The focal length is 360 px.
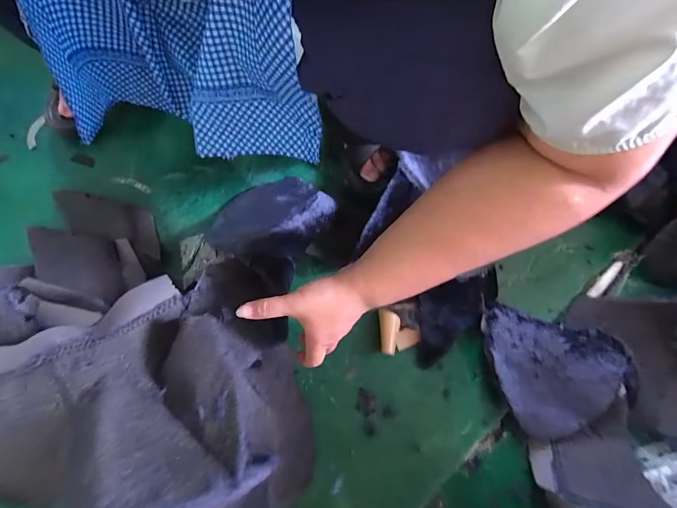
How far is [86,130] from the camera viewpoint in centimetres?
39.5

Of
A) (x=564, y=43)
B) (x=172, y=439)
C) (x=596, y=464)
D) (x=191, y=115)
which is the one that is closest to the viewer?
(x=564, y=43)

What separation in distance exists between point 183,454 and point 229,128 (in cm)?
32.4

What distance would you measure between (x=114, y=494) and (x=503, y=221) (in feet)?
1.080

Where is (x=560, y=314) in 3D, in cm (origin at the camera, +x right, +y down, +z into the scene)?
(34.1, 9.2, 57.0)

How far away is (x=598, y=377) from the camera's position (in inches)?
20.13

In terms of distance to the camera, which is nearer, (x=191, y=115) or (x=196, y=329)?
(x=196, y=329)

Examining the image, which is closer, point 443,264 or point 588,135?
point 588,135

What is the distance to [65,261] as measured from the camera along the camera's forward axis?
496 mm

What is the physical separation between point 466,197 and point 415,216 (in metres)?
0.044

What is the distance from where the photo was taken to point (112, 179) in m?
0.558

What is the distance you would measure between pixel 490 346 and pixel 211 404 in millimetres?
383

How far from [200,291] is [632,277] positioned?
25.81 inches

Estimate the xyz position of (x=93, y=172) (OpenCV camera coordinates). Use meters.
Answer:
(-0.396, -0.132, 0.568)

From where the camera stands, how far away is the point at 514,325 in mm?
531

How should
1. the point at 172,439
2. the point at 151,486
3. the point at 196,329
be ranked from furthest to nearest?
the point at 196,329, the point at 172,439, the point at 151,486

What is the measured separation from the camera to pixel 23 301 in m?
0.419

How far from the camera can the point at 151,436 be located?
29.3 cm

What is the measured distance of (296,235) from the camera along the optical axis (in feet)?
1.641

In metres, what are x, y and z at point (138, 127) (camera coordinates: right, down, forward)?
(-0.336, -0.212, 0.591)

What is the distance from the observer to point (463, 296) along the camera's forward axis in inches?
21.63

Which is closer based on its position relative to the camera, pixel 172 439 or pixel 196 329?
pixel 172 439

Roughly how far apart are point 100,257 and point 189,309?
0.228m
